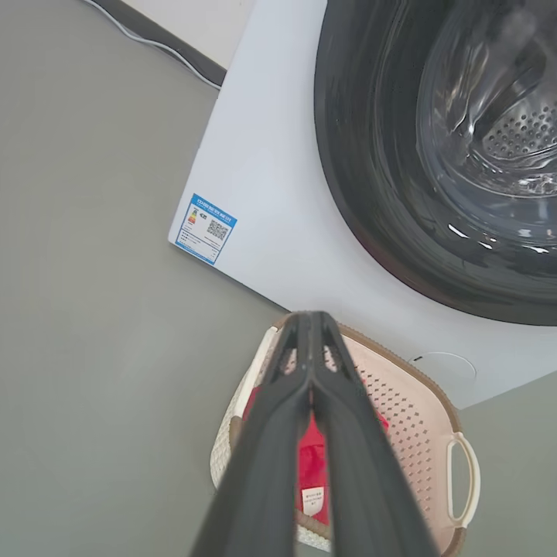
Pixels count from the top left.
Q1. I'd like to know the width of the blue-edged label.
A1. 3.0 in

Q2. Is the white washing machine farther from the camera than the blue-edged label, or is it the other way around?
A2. The blue-edged label.

